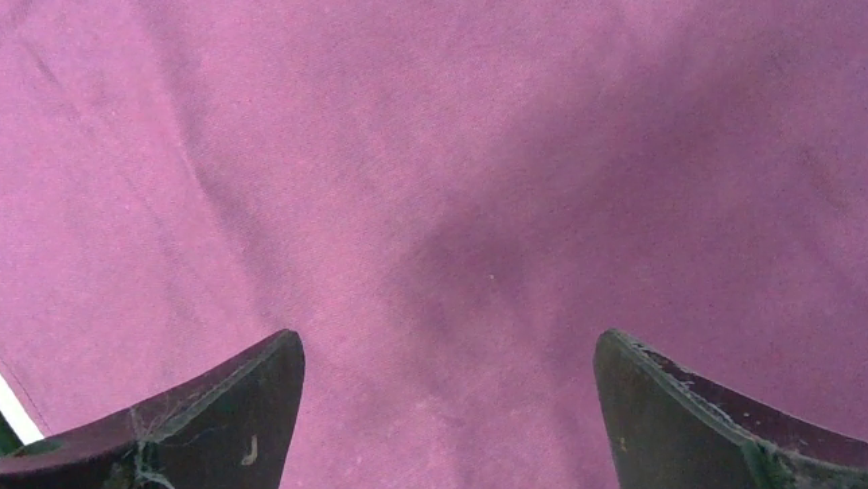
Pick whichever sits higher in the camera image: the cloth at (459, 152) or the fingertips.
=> the cloth at (459, 152)
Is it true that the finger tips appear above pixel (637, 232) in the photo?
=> no
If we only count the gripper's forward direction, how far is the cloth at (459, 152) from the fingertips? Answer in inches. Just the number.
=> 3.2
